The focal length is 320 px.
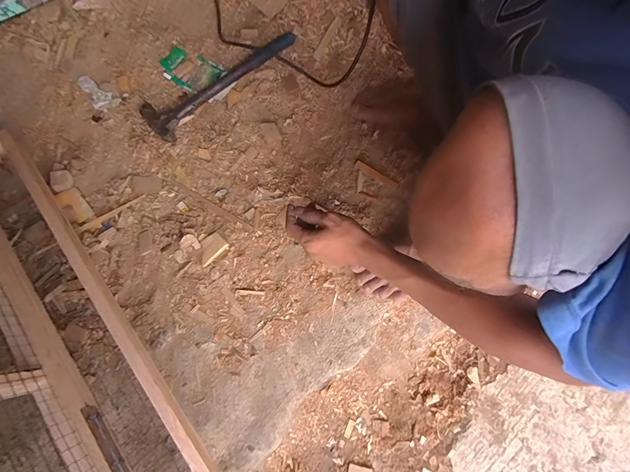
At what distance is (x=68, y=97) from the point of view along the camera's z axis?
0.629 metres

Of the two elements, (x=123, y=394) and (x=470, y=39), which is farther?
(x=123, y=394)

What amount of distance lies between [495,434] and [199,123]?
2.475ft

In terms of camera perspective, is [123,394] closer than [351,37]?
Yes

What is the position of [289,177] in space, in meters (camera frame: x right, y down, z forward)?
(-0.050, -0.112, 0.611)

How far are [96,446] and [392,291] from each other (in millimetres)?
438

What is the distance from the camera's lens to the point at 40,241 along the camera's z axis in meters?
0.558

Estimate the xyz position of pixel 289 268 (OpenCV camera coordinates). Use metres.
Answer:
(-0.044, 0.057, 0.555)

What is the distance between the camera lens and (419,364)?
0.530 meters

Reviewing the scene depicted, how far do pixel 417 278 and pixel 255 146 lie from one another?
16.38 inches

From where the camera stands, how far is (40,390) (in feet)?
1.209

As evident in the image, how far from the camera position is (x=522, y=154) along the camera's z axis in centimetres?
14.7

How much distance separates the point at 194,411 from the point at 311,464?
0.200m

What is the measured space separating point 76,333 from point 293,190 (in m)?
0.440

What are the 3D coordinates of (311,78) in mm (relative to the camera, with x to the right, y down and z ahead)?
(-7, -328, 663)

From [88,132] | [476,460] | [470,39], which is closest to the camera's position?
[470,39]

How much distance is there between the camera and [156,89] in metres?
0.648

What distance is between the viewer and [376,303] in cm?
53.2

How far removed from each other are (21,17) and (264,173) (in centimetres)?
57.5

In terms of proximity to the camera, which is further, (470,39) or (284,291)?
(284,291)

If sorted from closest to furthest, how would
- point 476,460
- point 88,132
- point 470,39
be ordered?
point 470,39
point 476,460
point 88,132

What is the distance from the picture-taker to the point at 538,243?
0.490ft

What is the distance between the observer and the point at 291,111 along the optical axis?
64.4cm
